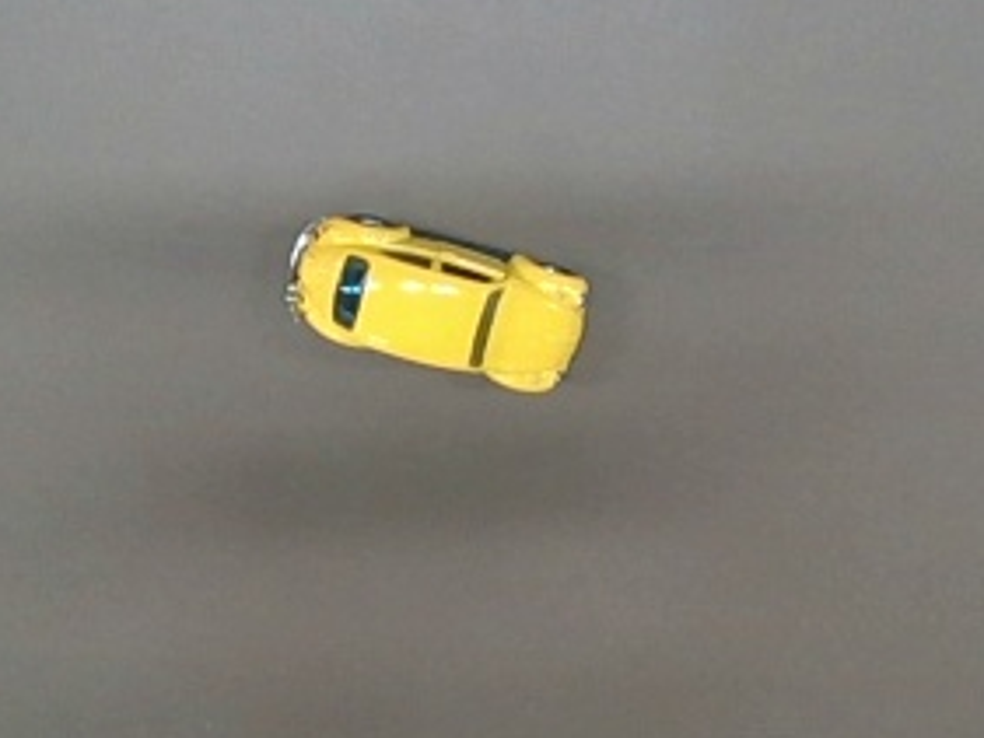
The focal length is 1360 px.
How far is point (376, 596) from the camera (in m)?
0.545
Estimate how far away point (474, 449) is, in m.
0.529
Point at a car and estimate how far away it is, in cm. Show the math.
Location: (439, 302)
Endpoints: (292, 263), (583, 341)
Span in the image = √((583 − 292)² + (341 − 263)²) = 301 px
Real span ≈ 10.9 cm
Depth = focal length × real span ÷ span in the image = 1360 × 10.9 ÷ 301 = 49.2 cm
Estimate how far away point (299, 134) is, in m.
0.495
